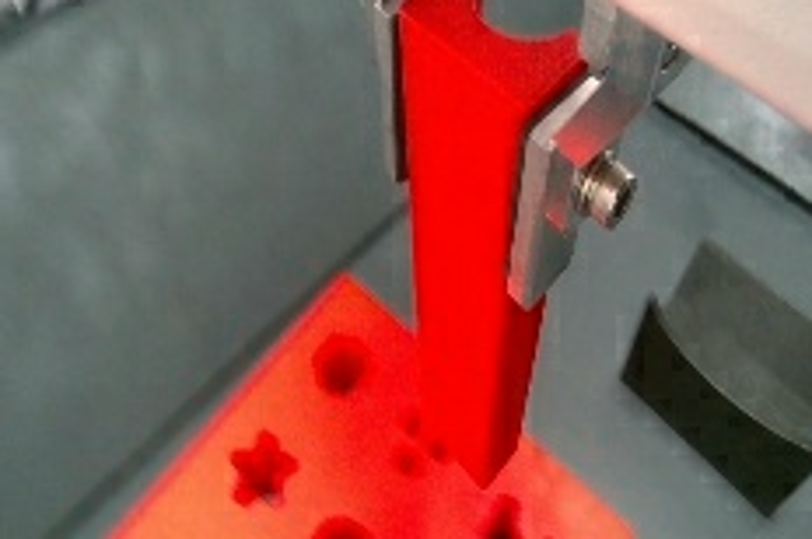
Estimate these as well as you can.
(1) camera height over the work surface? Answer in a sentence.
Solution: The lens's height over the work surface is 35.6cm.
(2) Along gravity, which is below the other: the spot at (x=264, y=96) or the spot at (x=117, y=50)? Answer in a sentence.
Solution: Of the spot at (x=264, y=96) and the spot at (x=117, y=50), the spot at (x=264, y=96) is lower.
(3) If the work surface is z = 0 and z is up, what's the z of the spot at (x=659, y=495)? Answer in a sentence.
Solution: Relative to the work surface, the height of the spot at (x=659, y=495) is 0.0cm.
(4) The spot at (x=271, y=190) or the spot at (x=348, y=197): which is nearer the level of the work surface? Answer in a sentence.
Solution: Of the spot at (x=271, y=190) and the spot at (x=348, y=197), the spot at (x=348, y=197) is lower.
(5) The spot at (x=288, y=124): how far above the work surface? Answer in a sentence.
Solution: The spot at (x=288, y=124) is 7.6cm above the work surface.
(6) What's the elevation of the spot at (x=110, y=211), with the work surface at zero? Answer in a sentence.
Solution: The spot at (x=110, y=211) is 9.1cm above the work surface.
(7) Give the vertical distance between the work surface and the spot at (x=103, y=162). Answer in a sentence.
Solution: Relative to the work surface, the height of the spot at (x=103, y=162) is 10.8cm.
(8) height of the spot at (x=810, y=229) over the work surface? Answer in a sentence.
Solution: Measured up from the work surface, the spot at (x=810, y=229) is at 0.0cm.
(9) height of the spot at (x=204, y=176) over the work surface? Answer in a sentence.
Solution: Relative to the work surface, the height of the spot at (x=204, y=176) is 8.0cm.
